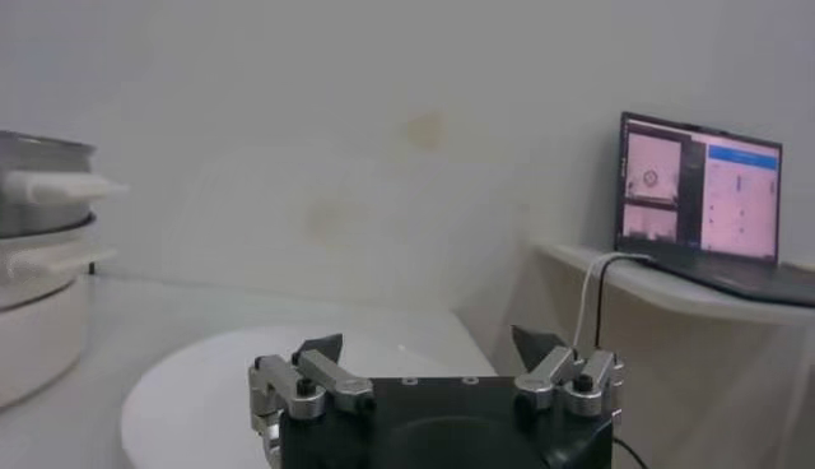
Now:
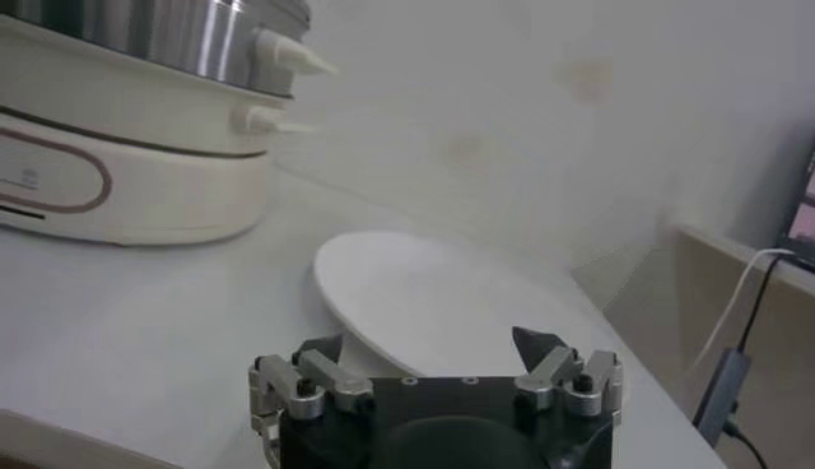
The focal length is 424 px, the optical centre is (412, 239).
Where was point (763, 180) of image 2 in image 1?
[593, 190]
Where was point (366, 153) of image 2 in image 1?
[221, 243]
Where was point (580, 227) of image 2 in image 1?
[450, 267]
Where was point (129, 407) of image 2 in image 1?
out of view
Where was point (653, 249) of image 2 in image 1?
[521, 271]
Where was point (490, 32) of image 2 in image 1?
[318, 106]
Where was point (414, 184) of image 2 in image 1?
[279, 263]
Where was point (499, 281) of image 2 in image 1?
[365, 349]
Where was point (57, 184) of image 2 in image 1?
out of view
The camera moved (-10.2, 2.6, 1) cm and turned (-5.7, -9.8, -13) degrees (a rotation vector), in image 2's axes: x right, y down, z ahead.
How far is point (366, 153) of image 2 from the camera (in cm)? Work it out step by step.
In image 1: (221, 243)
Lens distortion: small
Without the rotation = (221, 243) rotated by (5.7, 9.8, 13) degrees = (309, 169)
Parallax in x = 309 − 366 = -57 px
Pixels from centre = 309 − 412 = -103 px
Depth = (focal length × move right − pixels from centre × move ahead) / parallax = (424 × (-10.2) − (-103) × 1) / (-57) = (-4324.8 − (-103)) / (-57) = -4221.8 / (-57) = 74.1 cm
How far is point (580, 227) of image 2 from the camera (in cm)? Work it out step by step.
In image 1: (450, 267)
Lens distortion: small
Without the rotation = (450, 267) rotated by (5.7, 9.8, 13) degrees = (521, 242)
Parallax in x = 521 − 580 = -59 px
Pixels from centre = 521 − 412 = 109 px
Depth = (focal length × move right − pixels from centre × move ahead) / parallax = (424 × (-10.2) − 109 × 1) / (-59) = (-4324.8 − 109) / (-59) = -4433.8 / (-59) = 75.1 cm
